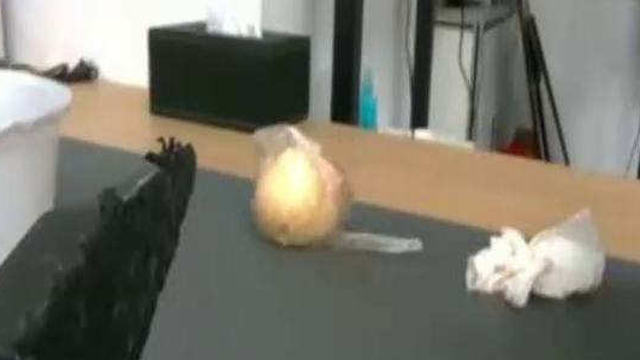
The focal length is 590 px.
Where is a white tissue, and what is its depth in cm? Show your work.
Pixel: (557, 264)
Edges: (465, 279), (601, 248)
Span in the image = √((601 − 465)² + (279 − 248)²) = 139 px
True span ≈ 11.6 cm
Distance from the camera = focal length × true span / span in the image = 590 × 11.6 / 139 = 49.2 cm
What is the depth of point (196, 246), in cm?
50.3
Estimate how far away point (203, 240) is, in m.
0.513
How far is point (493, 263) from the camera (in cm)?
47.2
